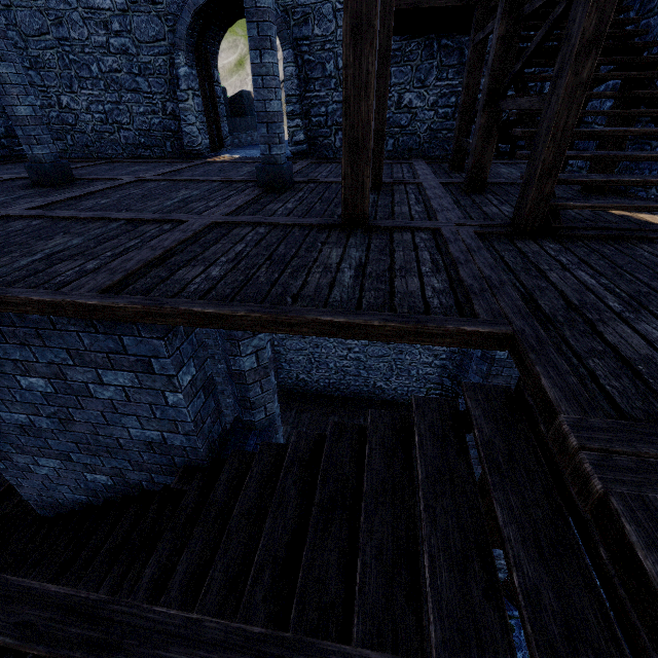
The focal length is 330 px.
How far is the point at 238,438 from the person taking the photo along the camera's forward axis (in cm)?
373

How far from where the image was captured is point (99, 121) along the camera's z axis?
34.4 feet

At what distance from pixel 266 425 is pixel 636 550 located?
3362 mm

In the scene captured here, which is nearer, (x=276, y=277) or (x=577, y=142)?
(x=276, y=277)

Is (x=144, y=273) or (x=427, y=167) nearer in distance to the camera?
(x=144, y=273)

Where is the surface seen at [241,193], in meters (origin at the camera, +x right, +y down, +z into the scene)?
(-1.44, -2.22, 5.41)

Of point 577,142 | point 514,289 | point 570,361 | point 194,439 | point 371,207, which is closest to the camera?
point 570,361

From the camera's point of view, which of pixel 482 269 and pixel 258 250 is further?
pixel 258 250

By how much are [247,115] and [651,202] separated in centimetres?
1581

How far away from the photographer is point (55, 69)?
9891mm

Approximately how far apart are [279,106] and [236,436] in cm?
505

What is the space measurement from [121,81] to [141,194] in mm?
7193

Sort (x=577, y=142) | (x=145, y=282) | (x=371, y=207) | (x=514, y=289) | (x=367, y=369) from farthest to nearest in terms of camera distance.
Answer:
(x=367, y=369), (x=577, y=142), (x=371, y=207), (x=145, y=282), (x=514, y=289)

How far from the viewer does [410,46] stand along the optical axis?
329 inches

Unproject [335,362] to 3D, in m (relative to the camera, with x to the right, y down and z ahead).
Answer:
(0.29, 1.46, 14.37)

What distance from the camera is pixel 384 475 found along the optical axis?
88.2 inches

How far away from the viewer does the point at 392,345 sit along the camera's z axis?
44.1ft

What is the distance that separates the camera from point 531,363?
1.70 m

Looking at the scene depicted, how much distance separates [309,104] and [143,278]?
901 cm

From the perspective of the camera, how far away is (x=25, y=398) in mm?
3225

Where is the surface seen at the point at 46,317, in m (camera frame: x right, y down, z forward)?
(-2.21, -0.09, 2.57)

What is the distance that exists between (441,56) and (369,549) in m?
10.8

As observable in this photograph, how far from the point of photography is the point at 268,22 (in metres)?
4.70
